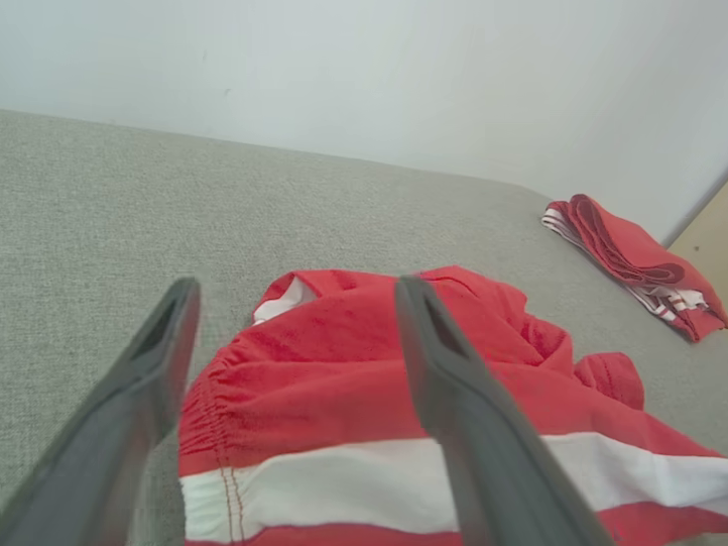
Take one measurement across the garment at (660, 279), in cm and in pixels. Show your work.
True size: about 20.9 cm
Endpoints: (564, 201), (720, 328)
Size in the image = sqrt((720 - 564)^2 + (328 - 201)^2) = 201 px
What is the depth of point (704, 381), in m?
0.40
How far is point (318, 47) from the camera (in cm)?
59.2
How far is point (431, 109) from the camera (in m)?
0.72
